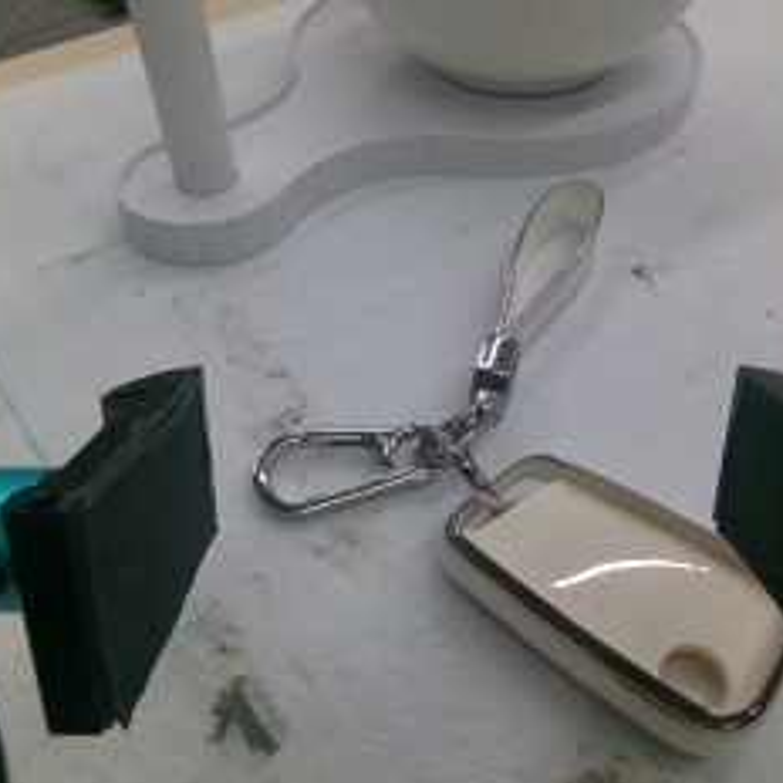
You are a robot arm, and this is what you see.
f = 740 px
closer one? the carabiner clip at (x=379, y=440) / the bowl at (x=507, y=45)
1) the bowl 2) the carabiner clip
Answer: 2
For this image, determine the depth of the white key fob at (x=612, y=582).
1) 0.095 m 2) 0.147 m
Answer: 2
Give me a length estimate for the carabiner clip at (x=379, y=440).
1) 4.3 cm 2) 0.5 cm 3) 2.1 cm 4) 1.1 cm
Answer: 1
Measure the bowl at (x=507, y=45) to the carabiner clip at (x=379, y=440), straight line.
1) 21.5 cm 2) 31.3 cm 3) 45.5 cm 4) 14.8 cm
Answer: 4
